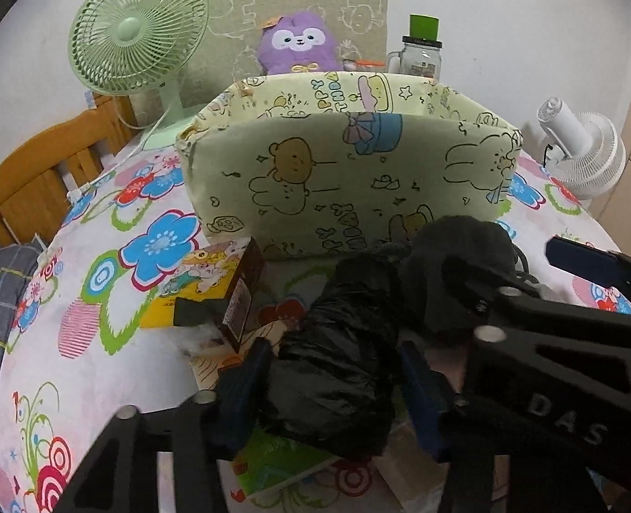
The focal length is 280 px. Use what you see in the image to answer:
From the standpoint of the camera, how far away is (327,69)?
1.274 ft

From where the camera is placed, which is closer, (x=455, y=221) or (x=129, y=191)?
(x=455, y=221)

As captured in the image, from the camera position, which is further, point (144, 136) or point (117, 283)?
point (144, 136)

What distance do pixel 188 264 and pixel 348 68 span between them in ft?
1.538

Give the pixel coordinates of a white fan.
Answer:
[582,155]

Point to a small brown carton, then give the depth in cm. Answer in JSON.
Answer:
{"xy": [242, 295], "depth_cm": 13.7}

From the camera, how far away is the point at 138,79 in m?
0.274

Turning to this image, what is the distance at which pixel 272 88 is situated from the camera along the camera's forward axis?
0.225 m

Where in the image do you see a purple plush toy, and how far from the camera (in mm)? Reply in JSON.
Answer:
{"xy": [299, 44], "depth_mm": 367}

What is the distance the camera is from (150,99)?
462mm

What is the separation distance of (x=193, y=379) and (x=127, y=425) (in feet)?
0.280

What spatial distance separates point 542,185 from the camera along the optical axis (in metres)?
0.260

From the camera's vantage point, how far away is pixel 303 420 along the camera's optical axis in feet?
0.242

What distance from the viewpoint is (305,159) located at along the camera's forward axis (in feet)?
0.414

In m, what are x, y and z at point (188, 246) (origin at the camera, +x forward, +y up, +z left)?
(0.209, 0.009, 0.102)

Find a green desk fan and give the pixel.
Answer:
(138, 31)

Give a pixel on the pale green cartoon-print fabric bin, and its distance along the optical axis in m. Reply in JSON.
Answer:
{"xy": [346, 164], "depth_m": 0.130}

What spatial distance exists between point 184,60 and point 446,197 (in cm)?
39.4

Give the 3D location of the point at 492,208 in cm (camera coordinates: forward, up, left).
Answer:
(15.4, 3.3, -11.5)

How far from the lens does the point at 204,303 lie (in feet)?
0.390

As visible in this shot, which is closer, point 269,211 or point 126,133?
point 269,211

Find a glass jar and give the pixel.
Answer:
(421, 53)

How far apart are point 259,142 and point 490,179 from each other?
0.429ft
